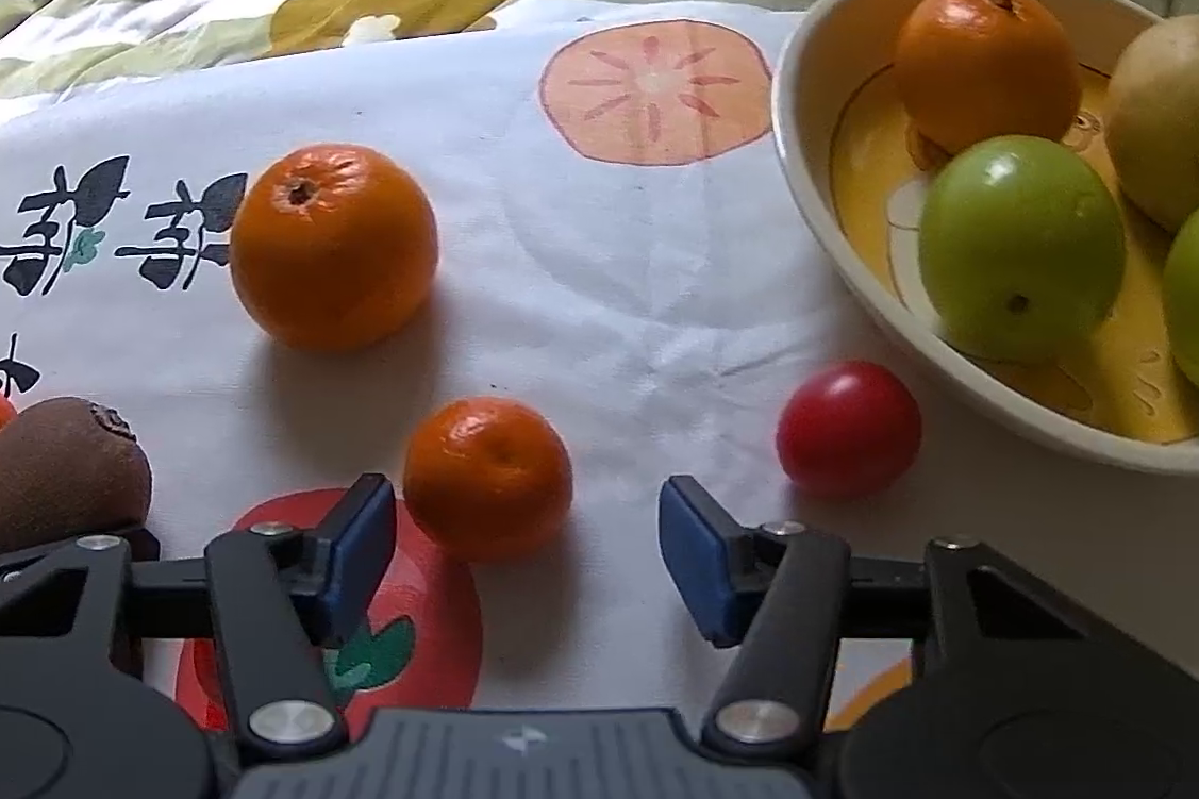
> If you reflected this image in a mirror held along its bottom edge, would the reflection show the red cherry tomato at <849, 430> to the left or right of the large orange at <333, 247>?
right
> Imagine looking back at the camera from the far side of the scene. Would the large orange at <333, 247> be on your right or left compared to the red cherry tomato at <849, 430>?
right
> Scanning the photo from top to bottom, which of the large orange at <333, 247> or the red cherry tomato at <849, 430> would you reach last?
the red cherry tomato
